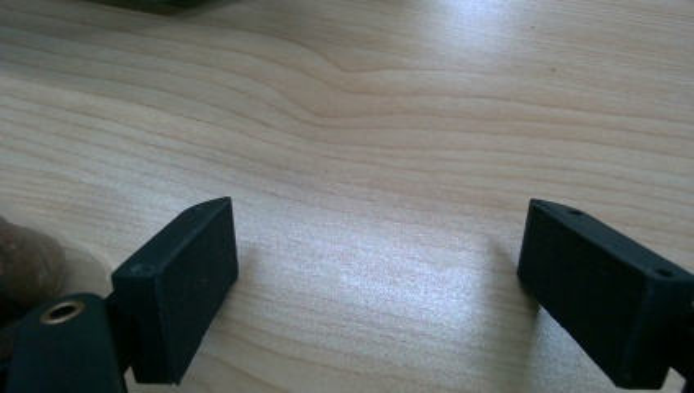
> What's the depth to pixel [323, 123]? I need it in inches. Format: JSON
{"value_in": 6.4}
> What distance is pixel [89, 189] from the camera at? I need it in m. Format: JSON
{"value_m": 0.149}
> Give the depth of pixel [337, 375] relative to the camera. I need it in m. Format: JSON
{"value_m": 0.117}
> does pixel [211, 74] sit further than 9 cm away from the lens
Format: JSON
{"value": true}
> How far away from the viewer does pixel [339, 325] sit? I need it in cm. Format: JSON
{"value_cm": 12.3}
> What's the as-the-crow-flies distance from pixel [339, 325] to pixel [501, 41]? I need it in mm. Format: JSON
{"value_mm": 164}
